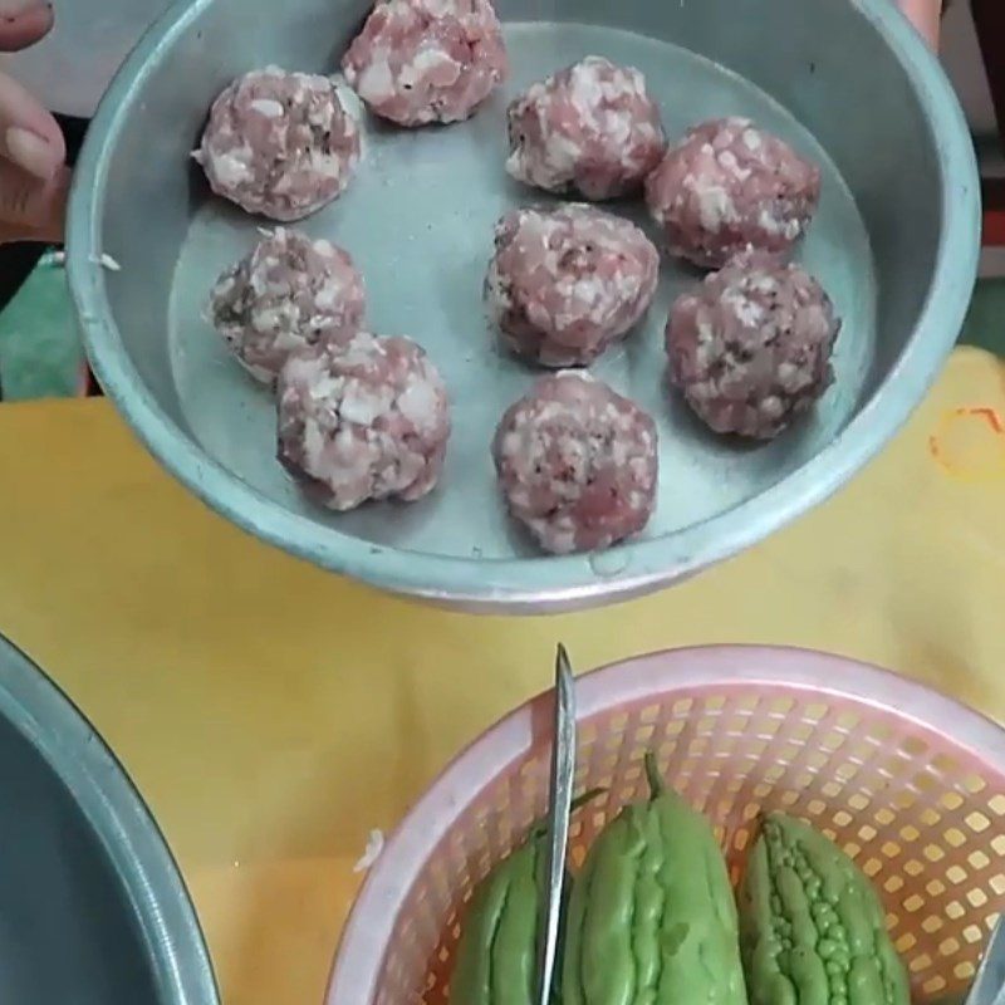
The raw meatball @ x=753, y=346 is how far from the point at x=871, y=557? Use a full sentence. Answer: The direct distance between the point at x=871, y=557 and the raw meatball @ x=753, y=346 works out to 6.8 cm.
In this picture, how far from the camera is the raw meatball @ x=753, y=346? Use a full sentence. Answer: The camera sees the raw meatball @ x=753, y=346 at a depth of 53.6 cm.
Is the point at x=871, y=557 out past 24 cm from the camera? Answer: Yes
Looking at this photo, what's the depth of the point at x=295, y=128? Use a full sentence. Answer: From the lens, the point at x=295, y=128 is about 56.4 cm away.
Estimate depth: the point at x=87, y=553. Use a full sentence. Answer: The distance from the camera to the point at x=87, y=553 comes out to 56.5 cm.
distance from camera to the point at x=373, y=820? Use a full sentence. Answer: The point at x=373, y=820 appears at a camera distance of 53.3 cm.
